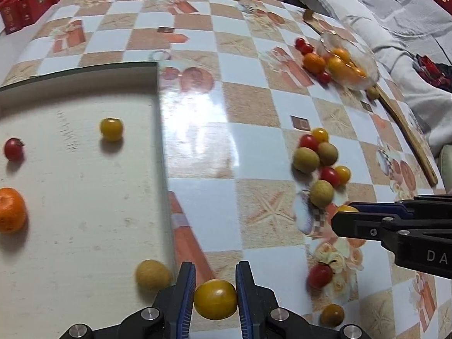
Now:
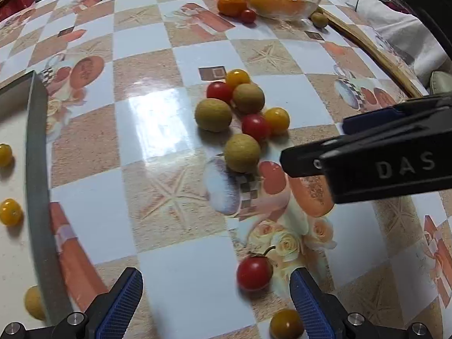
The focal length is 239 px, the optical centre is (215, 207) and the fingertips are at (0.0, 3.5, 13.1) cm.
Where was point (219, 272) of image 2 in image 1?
[296, 272]
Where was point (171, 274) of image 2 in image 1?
[265, 269]
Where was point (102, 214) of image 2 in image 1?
[216, 212]
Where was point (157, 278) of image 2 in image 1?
[255, 270]
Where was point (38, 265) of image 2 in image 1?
[166, 244]
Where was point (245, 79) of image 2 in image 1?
[326, 138]
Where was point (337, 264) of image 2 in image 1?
[362, 282]
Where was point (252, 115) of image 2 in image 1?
[328, 167]
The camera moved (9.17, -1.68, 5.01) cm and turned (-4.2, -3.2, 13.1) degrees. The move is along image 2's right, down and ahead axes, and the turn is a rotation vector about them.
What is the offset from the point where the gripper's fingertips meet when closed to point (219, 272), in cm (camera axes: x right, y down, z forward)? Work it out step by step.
In image 1: (296, 272)
Lens distortion: too large to triangulate
Depth by eye: about 15.1 cm
Right of the camera = (x - centre x) * depth / focal length = (219 - 215) * 15.1 / 239 = 0.3 cm
Down from the camera = (y - centre y) * depth / focal length = (272 - 207) * 15.1 / 239 = 4.1 cm
Offset = (right, down, depth) - fingertips = (0.3, 4.1, 15.1) - (0.0, 3.5, 13.1) = (0.3, 0.6, 2.0) cm
Between the fingers? no
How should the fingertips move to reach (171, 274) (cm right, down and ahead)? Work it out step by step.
In image 1: (265, 269)
Lens distortion: small
Corrected for the turn = (265, 269) rotated by (4.2, 3.2, -13.1) degrees = (289, 237)
Parallax in x = 289 - 171 = 118 px
Pixels from centre = 289 - 215 = 74 px
Depth = (focal length * move right - pixels from centre * move ahead) / parallax = (239 * 9.17 - 74 * 5.01) / 118 = (2191.63 - 370.74) / 118 = 1820.89 / 118 = 15.4 cm
Right of the camera: about -3.0 cm
Down from the camera: about 4.5 cm
Offset = (right, down, depth) - fingertips = (-3.0, 4.5, 15.4) - (0.0, 3.5, 13.1) = (-3.0, 1.0, 2.3) cm
Between the fingers? no
